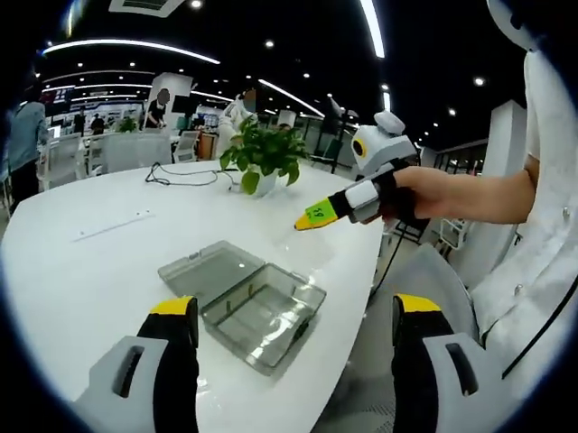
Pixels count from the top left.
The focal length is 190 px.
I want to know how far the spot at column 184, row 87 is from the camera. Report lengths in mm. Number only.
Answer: 3783
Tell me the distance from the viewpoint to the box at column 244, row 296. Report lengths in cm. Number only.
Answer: 28.0
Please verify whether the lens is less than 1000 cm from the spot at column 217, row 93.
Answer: Yes.
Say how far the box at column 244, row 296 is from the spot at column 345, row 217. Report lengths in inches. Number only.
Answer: 22.9
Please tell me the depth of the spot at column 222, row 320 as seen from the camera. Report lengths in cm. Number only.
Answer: 23.3
